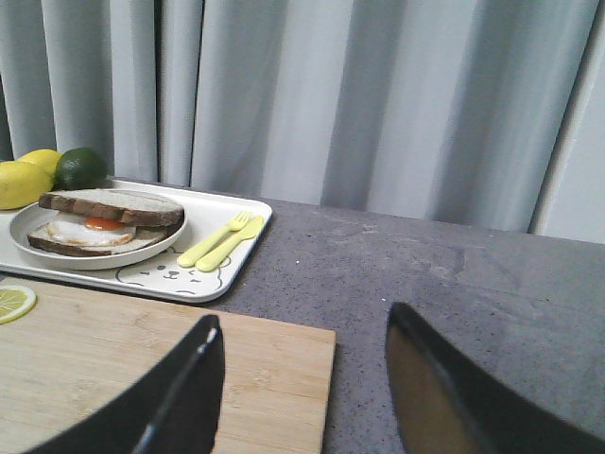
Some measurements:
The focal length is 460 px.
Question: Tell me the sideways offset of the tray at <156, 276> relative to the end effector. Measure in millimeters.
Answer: 163 mm to the left

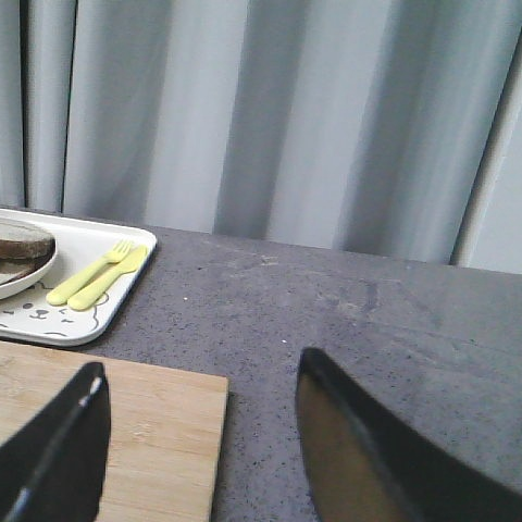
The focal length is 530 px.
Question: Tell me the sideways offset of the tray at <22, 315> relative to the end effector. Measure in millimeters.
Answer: 171 mm to the left

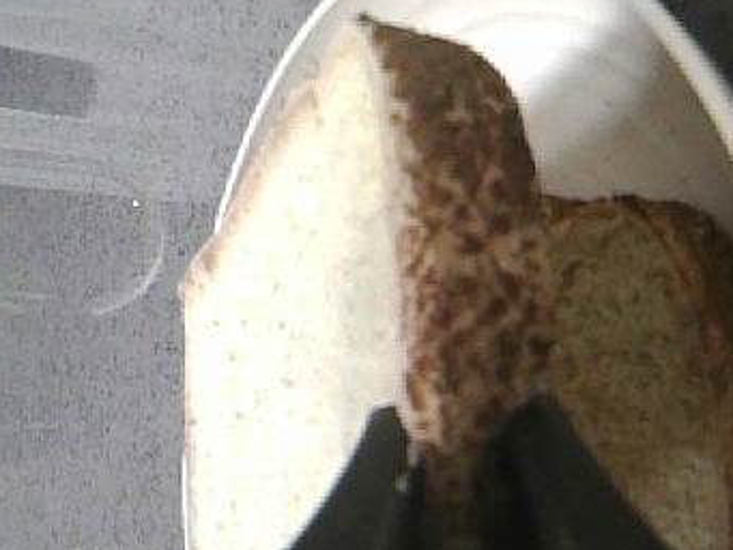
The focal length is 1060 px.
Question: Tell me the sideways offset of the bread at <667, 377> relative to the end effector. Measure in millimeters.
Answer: 27 mm to the right

